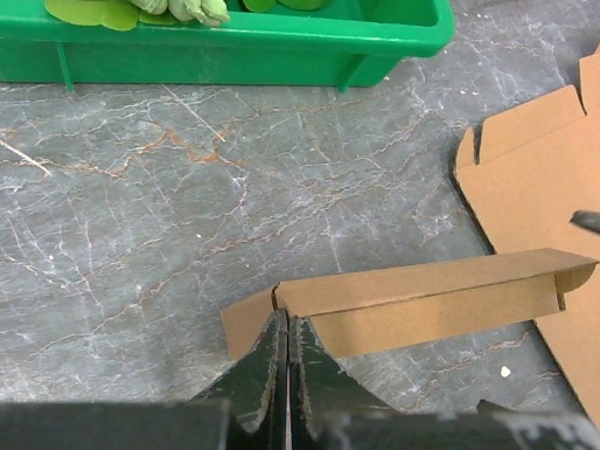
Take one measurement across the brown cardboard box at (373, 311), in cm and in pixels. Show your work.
True span ≈ 15.6 cm
Edge pixels: (226, 330), (580, 285)
Span in the image = √((580 − 226)² + (330 − 285)²) = 357 px
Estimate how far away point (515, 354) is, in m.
0.284
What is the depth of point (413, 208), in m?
0.285
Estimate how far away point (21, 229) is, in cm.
20.8
